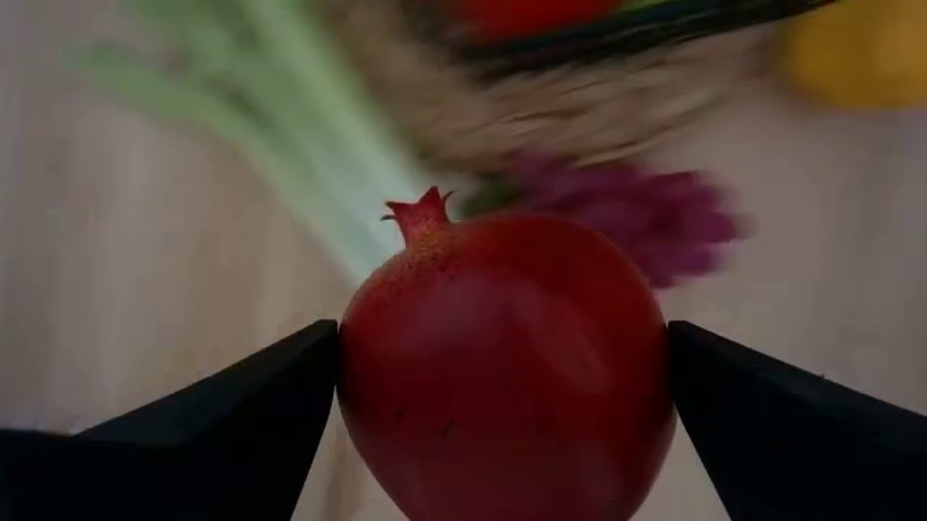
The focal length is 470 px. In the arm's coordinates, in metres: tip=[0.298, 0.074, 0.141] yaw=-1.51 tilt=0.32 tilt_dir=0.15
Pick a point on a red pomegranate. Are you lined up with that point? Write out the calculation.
Red pomegranate: at (507, 362)
Going straight down, the gripper lands at: (510, 347)
Error right in the image: about -0.002 m
Error up in the image: about 0.003 m
Image right, in the arm's axes = (cos(yaw), sin(yaw)) = (cos(-1.51), sin(-1.51)) = (0.061, -0.998)
Image up, in the arm's axes = (-sin(yaw), cos(yaw)) = (0.998, 0.061)
Move = error right * image right + error up * image up = -0.002 * (0.061, -0.998) + 0.003 * (0.998, 0.061) = (0.003, 0.002) m
Target = tip + move = (0.298, 0.074) + (0.003, 0.002) = (0.301, 0.076) m
Length of the move = sqrt(0.003^2 + 0.002^2) = 0.004 m
Lined up (within 0.02 m)? 0.004 < 0.02, so yes
